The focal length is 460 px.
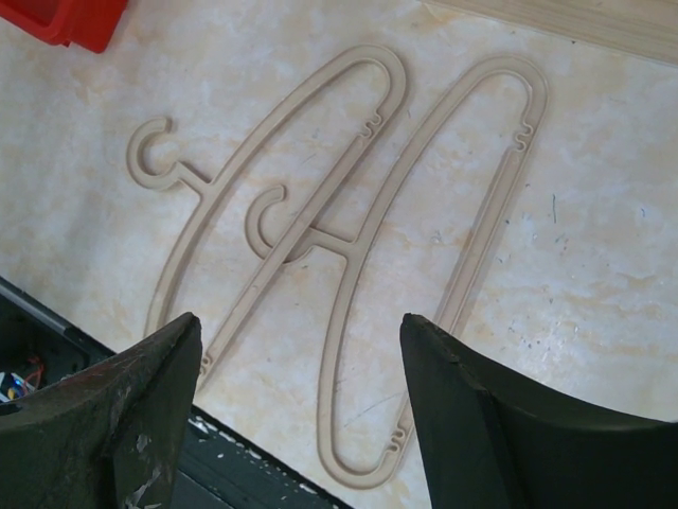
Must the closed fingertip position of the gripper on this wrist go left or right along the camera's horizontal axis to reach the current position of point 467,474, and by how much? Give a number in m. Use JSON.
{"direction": "right", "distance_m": 0.037}

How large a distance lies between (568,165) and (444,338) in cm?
33.6

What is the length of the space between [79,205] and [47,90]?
0.491 ft

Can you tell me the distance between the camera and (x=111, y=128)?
510mm

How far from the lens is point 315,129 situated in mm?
450

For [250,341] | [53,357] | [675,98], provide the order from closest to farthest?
[675,98] → [250,341] → [53,357]

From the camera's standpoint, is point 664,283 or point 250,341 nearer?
point 664,283

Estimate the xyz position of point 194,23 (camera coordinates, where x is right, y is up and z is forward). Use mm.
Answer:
(-156, 248, 485)

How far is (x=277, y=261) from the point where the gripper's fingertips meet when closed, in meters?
0.31

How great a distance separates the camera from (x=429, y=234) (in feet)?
1.39

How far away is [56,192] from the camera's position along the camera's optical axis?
52.9 cm

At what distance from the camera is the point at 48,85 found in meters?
0.53

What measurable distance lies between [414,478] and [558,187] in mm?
289

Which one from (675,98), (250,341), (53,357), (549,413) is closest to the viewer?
(549,413)

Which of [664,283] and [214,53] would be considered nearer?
[664,283]

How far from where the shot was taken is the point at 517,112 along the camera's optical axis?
406mm

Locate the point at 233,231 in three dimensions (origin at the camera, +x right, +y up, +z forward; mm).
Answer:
(-110, 23, 470)

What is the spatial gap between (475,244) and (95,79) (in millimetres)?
459

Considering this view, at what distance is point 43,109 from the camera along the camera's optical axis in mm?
535

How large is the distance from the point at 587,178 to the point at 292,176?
262mm

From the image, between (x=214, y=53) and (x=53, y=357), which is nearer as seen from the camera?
(x=214, y=53)

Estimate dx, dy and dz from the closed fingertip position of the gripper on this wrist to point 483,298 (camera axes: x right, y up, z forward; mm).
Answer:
(139, -17, 262)

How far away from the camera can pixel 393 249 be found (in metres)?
0.43

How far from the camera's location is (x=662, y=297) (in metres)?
0.38

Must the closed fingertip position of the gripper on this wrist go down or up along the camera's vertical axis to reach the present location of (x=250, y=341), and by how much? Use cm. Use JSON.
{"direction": "down", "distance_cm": 6.8}

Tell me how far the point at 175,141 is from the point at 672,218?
468 millimetres

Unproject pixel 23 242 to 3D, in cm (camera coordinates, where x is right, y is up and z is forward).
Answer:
(-38.9, 1.5, 54.1)
